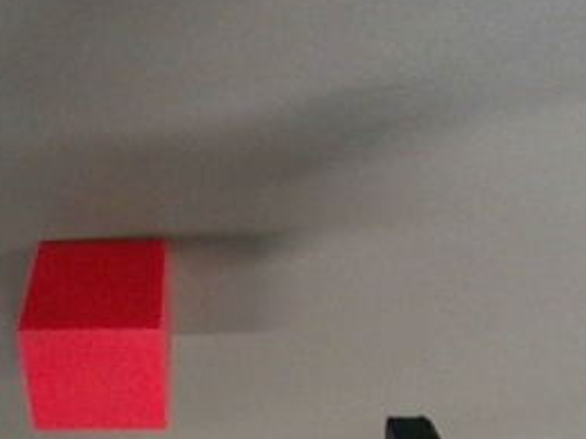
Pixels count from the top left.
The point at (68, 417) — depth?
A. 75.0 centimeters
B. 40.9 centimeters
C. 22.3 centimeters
C. 22.3 centimeters
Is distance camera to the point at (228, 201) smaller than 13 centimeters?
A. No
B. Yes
A. No
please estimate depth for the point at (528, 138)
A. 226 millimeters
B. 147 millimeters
A. 226 millimeters
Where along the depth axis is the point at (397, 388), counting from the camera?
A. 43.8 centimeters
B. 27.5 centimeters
B. 27.5 centimeters
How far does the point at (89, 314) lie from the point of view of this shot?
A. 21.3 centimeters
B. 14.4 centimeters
A. 21.3 centimeters
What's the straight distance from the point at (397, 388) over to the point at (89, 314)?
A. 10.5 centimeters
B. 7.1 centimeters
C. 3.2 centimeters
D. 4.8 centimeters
A. 10.5 centimeters
